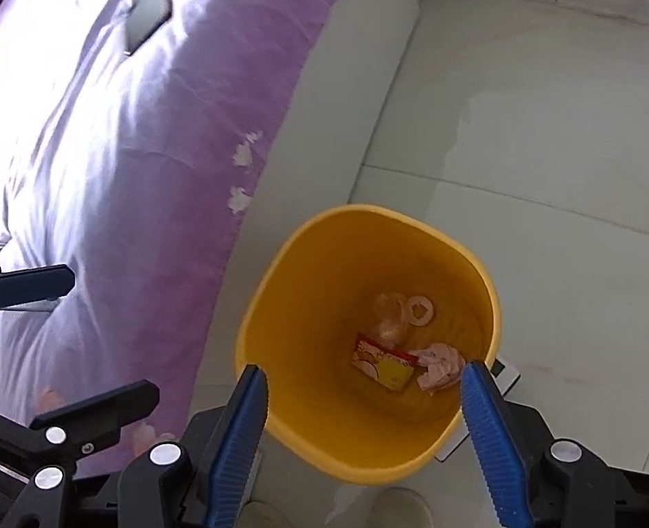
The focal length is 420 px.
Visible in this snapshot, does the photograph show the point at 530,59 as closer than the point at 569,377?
No

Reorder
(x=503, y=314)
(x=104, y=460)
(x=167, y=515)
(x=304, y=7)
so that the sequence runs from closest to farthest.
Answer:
(x=167, y=515), (x=104, y=460), (x=304, y=7), (x=503, y=314)

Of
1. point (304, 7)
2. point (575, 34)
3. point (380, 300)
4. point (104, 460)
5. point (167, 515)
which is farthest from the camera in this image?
point (575, 34)

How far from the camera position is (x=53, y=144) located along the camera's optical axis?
0.442 meters

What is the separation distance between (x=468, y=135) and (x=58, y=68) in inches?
29.41

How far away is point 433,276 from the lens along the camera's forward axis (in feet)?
1.519

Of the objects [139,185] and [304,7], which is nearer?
[139,185]

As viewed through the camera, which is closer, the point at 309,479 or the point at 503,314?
the point at 503,314

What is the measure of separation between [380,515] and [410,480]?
0.260 ft

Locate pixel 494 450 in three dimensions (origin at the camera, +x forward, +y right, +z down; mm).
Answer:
(90, 41, 46)

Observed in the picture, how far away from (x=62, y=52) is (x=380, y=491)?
940mm

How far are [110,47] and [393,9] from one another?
54.8 centimetres

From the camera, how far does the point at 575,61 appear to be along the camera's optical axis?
681mm

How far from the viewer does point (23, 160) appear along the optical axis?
20.34 inches

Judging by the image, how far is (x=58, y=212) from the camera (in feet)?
1.284

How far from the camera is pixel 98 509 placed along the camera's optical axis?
0.230 feet

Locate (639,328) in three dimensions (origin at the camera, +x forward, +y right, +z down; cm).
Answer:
(54.0, 50.5, 10.7)

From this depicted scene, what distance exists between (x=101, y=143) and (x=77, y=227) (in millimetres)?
85

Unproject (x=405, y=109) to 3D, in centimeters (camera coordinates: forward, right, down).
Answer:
(79.9, 15.8, -31.0)

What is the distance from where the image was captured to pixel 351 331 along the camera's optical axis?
55.4 cm

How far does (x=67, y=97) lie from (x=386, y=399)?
593mm

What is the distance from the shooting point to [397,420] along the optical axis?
19.77 inches

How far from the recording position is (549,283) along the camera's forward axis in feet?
2.032
